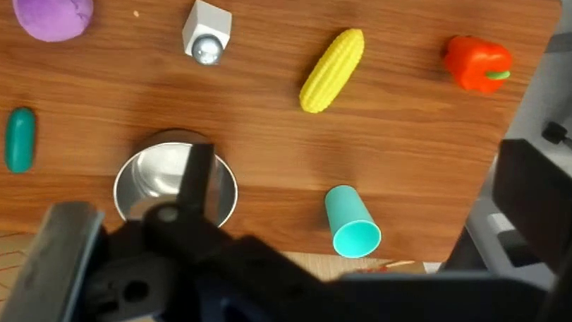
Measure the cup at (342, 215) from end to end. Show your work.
Actual size ≈ 7.8 cm
Edge pixels: (328, 192), (366, 254)
Size in pixels = √((366 - 328)² + (254 - 192)²) = 73 px
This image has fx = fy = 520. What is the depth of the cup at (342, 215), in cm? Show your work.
Depth = focal length · actual size / size in pixels = 520 · 7.8 / 73 = 55.6 cm
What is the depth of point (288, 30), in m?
0.492
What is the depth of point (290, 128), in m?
0.545
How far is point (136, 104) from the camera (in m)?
0.512
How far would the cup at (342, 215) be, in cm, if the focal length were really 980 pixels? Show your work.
Depth = focal length · actual size / size in pixels = 980 · 7.8 / 73 = 104.7 cm
